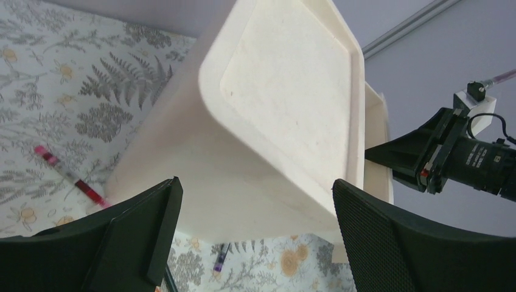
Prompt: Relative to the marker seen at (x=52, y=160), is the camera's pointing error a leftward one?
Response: No.

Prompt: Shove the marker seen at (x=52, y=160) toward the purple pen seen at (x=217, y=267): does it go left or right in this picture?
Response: Right.

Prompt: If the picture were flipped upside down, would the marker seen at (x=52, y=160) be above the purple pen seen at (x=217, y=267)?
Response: No.

